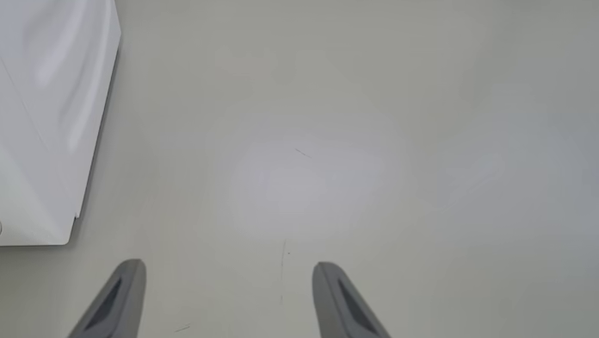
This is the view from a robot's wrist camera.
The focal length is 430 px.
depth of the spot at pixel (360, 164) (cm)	51.1
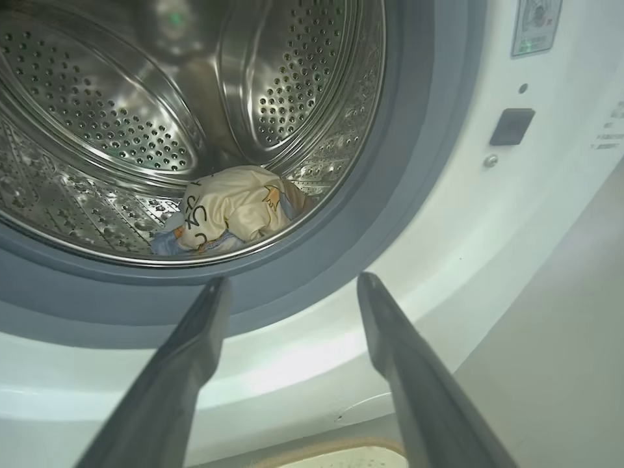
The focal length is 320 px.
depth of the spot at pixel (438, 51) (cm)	13.7
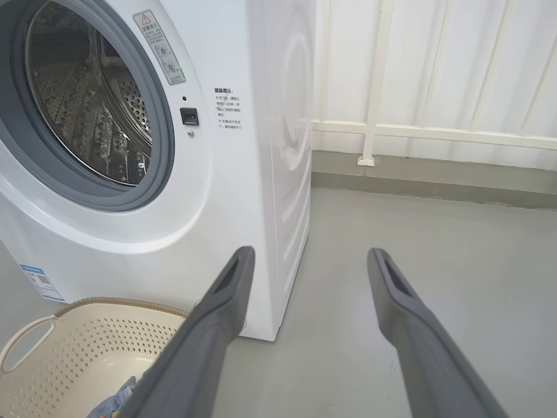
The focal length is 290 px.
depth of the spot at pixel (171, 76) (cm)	34.3
